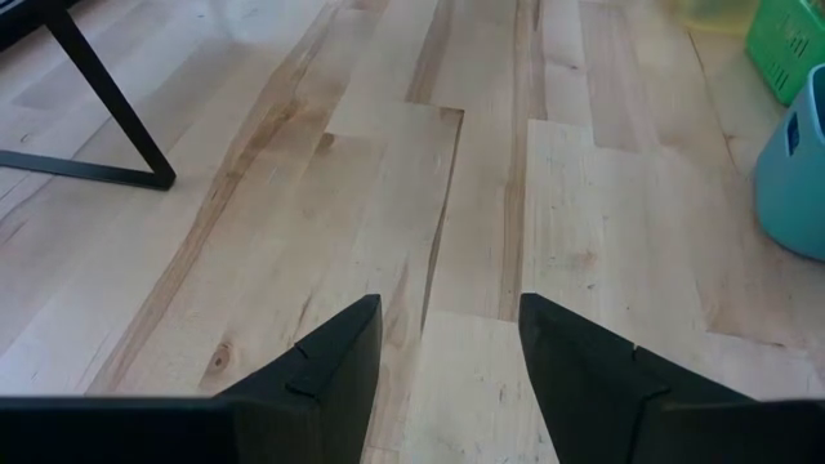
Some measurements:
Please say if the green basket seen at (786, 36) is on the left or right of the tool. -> right
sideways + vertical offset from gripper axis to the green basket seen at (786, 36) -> right by 9.9 in; up by 3.5 in
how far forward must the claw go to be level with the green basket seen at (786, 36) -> 9.0 in
